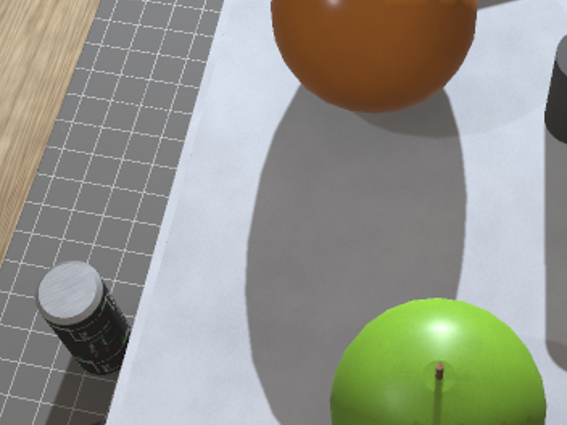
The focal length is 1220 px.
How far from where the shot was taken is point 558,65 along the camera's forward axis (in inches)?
18.09

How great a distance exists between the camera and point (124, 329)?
103.0 centimetres

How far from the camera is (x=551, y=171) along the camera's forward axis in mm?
494

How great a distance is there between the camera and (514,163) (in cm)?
49.7

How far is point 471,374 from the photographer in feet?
1.287

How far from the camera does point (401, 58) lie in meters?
0.457

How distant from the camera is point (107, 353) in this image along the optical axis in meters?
1.020

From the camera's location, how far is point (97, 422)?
101.7 centimetres

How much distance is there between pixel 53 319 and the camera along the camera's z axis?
0.948 m
